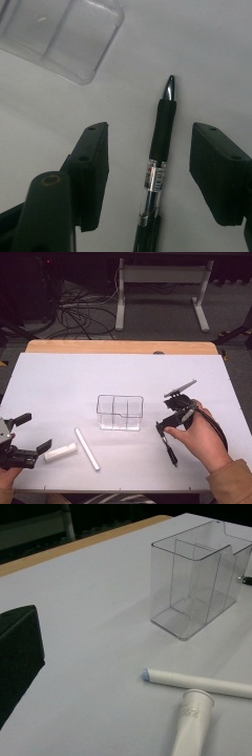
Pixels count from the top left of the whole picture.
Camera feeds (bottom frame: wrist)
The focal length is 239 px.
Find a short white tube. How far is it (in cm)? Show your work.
Position in the image: (192, 723)
Edge pixels: (177, 721), (209, 727)
Size in the image = sqrt((209 - 177)^2 + (727 - 721)^2) = 33 px
True size: about 2.4 cm
Depth = focal length * true size / size in the image = 239 * 2.4 / 33 = 17.4 cm
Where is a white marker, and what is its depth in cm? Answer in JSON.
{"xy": [220, 685], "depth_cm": 22.3}
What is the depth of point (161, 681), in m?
0.232
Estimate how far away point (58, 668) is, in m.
0.253
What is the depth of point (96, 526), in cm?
258.1
